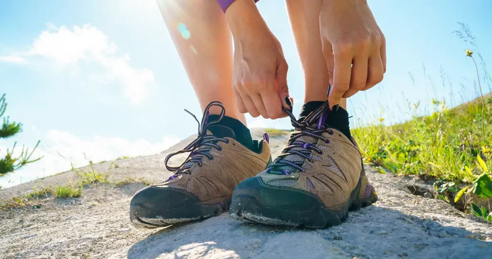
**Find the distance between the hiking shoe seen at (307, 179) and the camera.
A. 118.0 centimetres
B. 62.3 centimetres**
B

